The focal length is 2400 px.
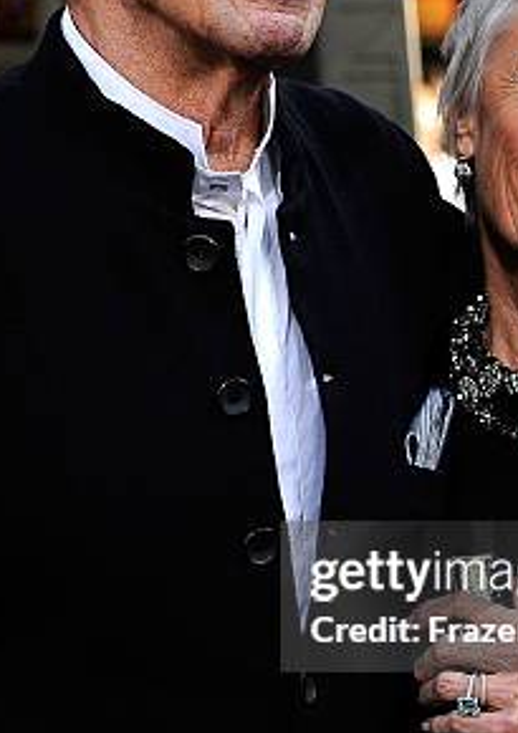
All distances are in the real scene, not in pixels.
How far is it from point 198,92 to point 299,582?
1.83ft

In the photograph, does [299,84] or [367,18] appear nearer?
[299,84]

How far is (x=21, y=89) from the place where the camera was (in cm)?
269

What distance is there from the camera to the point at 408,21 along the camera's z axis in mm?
6291

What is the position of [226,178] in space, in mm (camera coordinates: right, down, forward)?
(-37, -211, 2692)

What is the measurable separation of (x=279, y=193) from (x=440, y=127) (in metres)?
0.40

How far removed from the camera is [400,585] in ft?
8.92

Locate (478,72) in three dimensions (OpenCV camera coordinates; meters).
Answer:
(0.27, -0.36, 2.93)

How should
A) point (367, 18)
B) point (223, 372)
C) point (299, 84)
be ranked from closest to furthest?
point (223, 372) → point (299, 84) → point (367, 18)

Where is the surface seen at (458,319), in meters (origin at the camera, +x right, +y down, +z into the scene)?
(0.25, -0.06, 2.95)

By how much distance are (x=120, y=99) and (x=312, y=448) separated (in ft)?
1.47

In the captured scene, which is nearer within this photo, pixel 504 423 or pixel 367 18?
pixel 504 423

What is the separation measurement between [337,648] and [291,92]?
2.70ft

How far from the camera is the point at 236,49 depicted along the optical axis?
264 cm

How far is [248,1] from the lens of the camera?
264 centimetres

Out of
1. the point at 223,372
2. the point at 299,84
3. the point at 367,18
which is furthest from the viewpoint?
the point at 367,18

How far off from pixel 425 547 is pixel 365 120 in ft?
2.24

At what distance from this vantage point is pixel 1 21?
13763 millimetres

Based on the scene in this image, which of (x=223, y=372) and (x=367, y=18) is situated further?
(x=367, y=18)

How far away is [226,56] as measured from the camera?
8.76ft

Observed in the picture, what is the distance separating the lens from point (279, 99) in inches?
119

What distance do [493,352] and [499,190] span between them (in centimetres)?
20

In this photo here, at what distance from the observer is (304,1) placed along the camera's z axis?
2.70 meters
